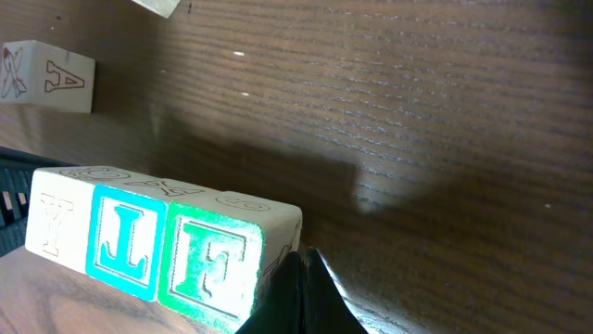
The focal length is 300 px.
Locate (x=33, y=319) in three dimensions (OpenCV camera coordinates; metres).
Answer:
(-0.164, 0.097, 0.188)

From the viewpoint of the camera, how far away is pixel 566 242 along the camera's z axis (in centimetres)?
7.9

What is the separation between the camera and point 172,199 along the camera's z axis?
8.6 centimetres

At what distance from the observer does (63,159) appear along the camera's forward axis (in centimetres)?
17.8

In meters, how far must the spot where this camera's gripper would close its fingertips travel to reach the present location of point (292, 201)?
0.028

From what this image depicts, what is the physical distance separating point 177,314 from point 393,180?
114 mm

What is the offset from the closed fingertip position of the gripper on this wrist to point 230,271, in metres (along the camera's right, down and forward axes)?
(-0.016, -0.008, -0.018)

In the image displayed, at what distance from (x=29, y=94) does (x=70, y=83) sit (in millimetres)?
19

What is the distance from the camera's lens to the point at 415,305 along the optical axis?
0.309 ft

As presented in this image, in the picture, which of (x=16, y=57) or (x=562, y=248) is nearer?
(x=562, y=248)

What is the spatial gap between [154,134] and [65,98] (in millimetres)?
54

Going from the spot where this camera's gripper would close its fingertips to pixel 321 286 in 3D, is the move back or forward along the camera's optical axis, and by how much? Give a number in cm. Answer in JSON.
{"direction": "back", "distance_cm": 2.6}

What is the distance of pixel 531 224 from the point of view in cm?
8.2

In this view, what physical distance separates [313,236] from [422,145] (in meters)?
0.048

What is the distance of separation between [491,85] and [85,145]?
194 millimetres

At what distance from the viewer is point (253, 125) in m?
0.121

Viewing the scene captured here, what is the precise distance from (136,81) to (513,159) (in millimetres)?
162

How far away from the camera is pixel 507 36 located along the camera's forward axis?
85 mm

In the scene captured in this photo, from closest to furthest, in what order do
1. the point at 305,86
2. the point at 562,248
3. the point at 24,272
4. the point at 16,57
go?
the point at 562,248 → the point at 305,86 → the point at 16,57 → the point at 24,272

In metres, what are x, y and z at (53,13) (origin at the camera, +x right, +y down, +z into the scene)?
(-0.149, -0.094, 0.185)

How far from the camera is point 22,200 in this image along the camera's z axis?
11.4 cm

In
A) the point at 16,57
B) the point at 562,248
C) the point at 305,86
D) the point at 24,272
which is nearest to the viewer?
the point at 562,248

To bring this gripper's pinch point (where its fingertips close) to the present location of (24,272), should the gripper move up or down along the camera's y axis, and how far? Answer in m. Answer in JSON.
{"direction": "down", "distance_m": 0.035}

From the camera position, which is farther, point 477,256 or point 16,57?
point 16,57

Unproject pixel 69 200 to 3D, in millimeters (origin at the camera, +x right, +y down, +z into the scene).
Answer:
(-72, 11, 95)

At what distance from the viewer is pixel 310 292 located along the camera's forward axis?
0.066m
